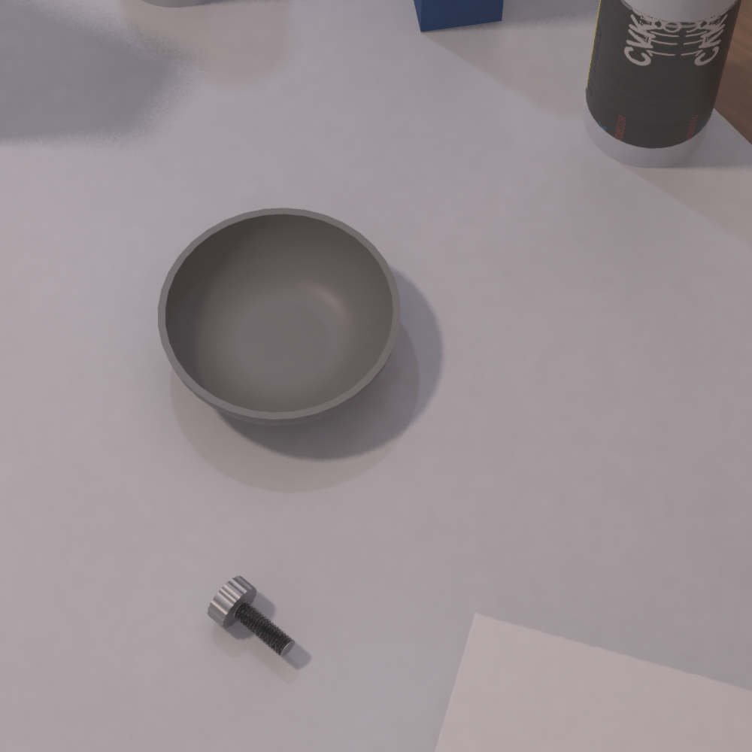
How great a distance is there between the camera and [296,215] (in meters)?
0.783

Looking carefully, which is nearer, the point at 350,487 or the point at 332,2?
the point at 350,487

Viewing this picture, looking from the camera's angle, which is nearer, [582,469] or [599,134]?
[582,469]

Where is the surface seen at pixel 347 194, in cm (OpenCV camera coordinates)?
(-1.2, -7.7, 82.3)

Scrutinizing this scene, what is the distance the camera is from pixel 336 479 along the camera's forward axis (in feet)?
2.497

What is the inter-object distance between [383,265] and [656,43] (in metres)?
0.138

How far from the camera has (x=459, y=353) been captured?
2.583 ft

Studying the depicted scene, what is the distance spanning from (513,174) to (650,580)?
19.2cm

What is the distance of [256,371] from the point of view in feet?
2.555

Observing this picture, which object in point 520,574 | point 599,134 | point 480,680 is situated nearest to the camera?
point 480,680

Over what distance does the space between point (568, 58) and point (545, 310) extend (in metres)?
0.130

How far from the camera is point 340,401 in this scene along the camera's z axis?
2.437 feet

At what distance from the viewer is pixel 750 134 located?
2.756 feet

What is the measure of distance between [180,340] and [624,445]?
182 millimetres

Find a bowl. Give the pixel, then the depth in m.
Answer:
(279, 316), 0.791 m

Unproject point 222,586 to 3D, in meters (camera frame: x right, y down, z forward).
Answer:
(-0.059, 0.081, 0.740)

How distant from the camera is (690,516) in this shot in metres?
0.753

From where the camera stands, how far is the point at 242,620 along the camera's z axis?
72.2 centimetres
